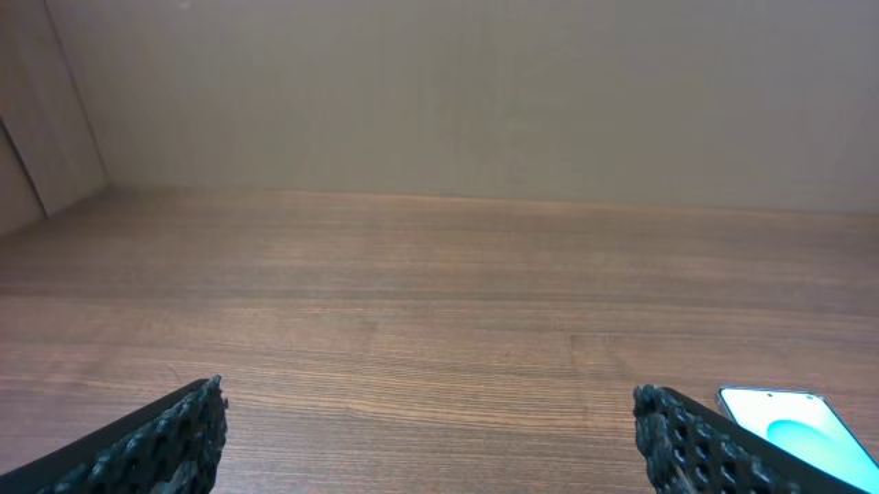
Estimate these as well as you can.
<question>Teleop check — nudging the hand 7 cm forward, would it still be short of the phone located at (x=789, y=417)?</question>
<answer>yes</answer>
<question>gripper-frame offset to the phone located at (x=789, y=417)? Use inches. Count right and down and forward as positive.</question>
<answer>(9.2, 6.3, 5.7)</answer>
